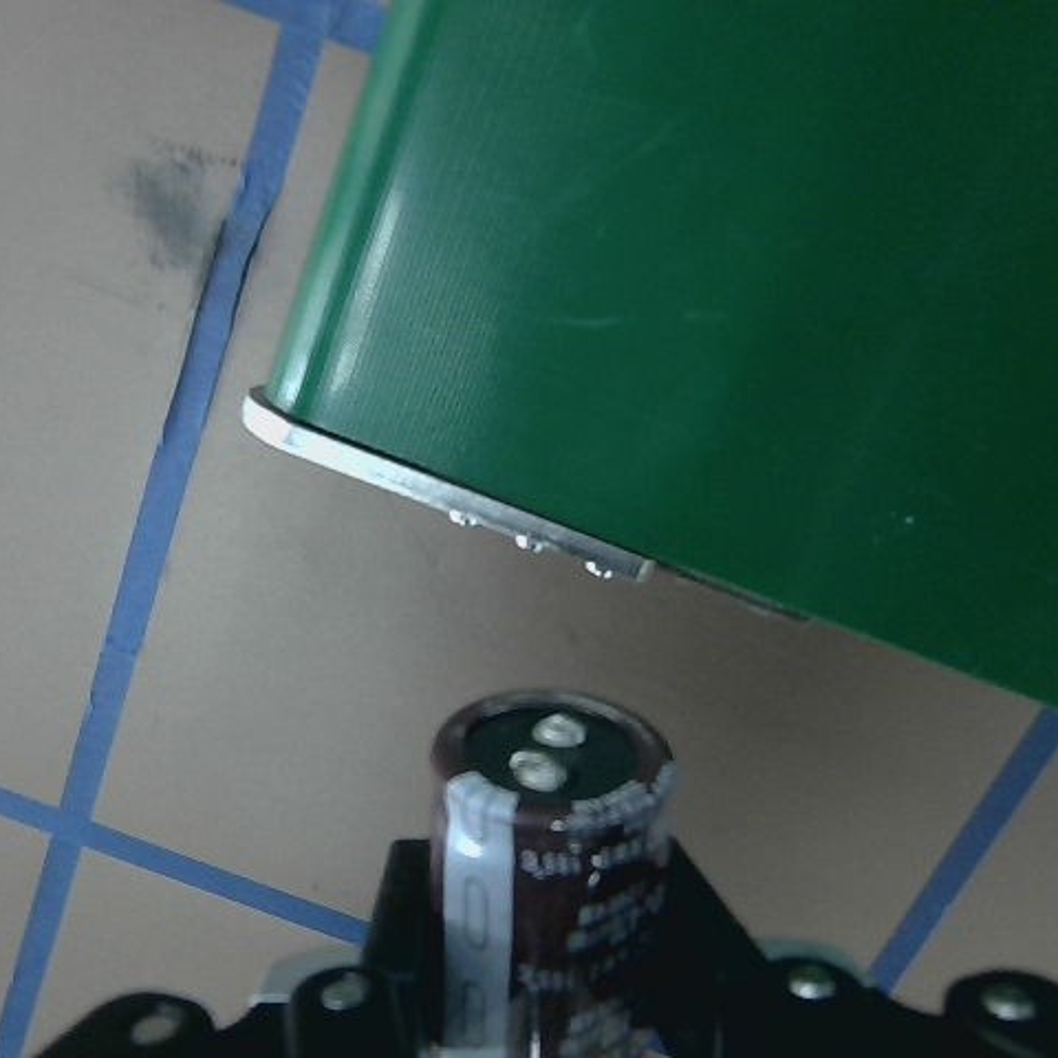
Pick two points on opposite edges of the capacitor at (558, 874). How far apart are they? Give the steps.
Actual size ≈ 2.9 cm
Edge pixels: (432, 872), (664, 877)
Size in pixels = √((664 - 432)² + (877 - 872)²) = 232 px
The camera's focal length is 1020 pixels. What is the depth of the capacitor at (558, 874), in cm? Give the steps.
Distance = focal length · actual size / size in pixels = 1020 · 2.9 / 232 = 12.8 cm
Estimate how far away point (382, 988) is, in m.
0.111
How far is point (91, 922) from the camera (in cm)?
32.0
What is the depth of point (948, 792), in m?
0.280
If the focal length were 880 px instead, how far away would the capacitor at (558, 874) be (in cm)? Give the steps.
Distance = focal length · actual size / size in pixels = 880 · 2.9 / 232 = 11.0 cm
